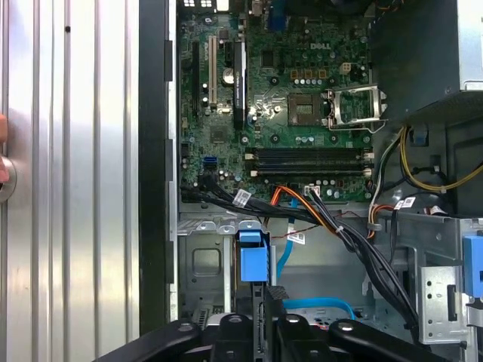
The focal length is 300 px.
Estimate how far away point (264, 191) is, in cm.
37.2
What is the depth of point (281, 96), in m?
0.38
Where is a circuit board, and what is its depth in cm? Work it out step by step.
Position in the image: (309, 58)
Edges: (273, 185), (276, 31)
Span in pixels = √((276 − 273)² + (185 − 31)²) = 154 px
Actual span ≈ 19.9 cm
Depth = focal length × actual span ÷ span in pixels = 300 × 19.9 ÷ 154 = 38.8 cm
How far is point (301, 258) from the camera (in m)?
0.40
